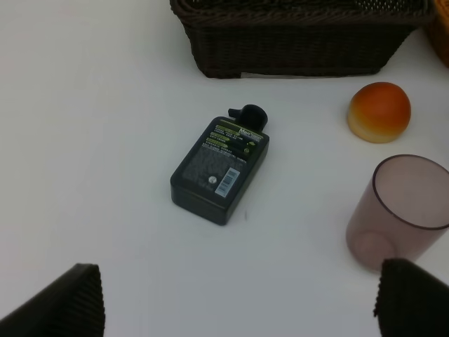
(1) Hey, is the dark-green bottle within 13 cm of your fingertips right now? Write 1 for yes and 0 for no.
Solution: 0
